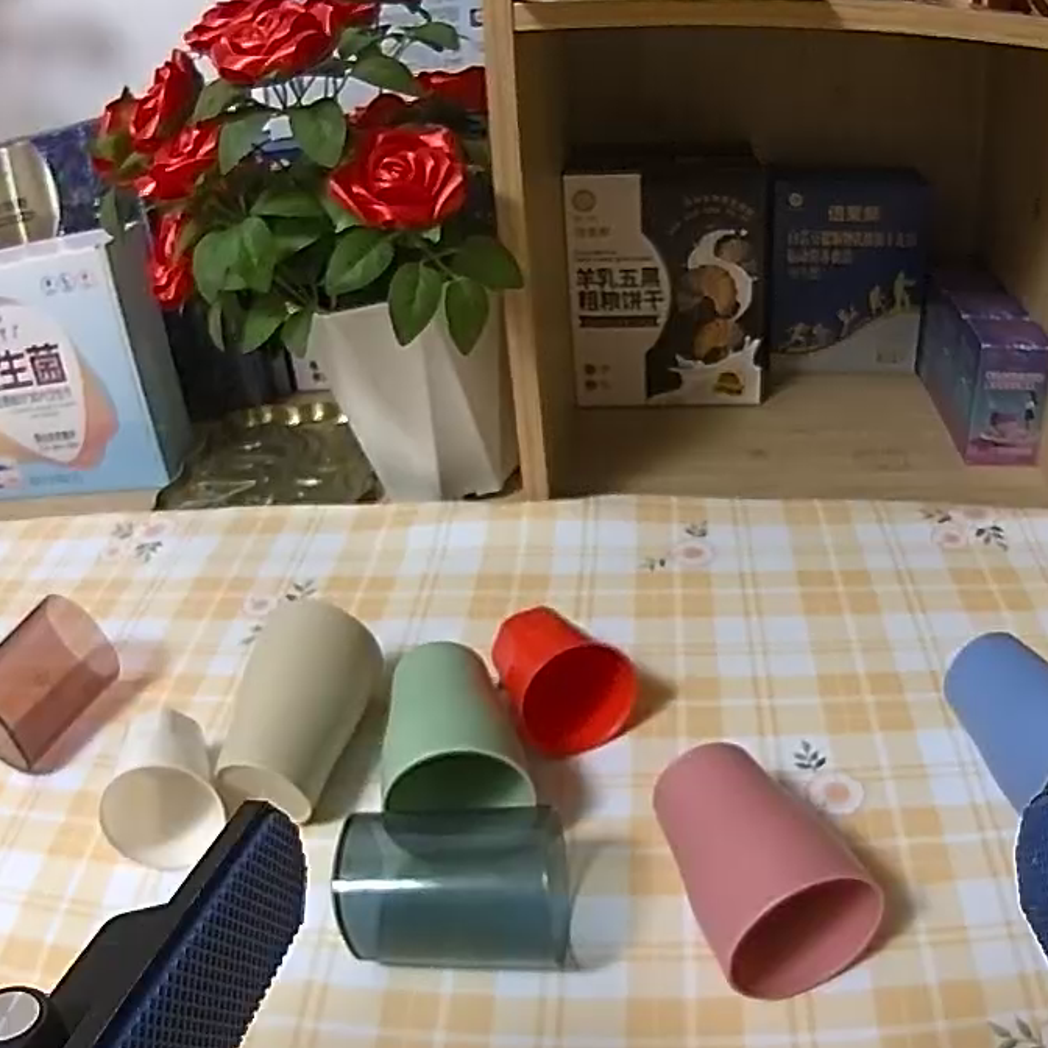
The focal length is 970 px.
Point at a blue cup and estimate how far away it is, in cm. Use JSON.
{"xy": [1044, 730], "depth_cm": 43.0}
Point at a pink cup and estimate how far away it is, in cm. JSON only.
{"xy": [749, 877], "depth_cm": 36.4}
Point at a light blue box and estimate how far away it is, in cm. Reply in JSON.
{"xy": [39, 356], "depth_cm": 73.3}
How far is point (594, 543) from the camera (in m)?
0.677
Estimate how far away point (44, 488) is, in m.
0.808
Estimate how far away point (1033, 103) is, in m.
0.730
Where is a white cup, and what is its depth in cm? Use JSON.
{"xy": [161, 807], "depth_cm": 43.1}
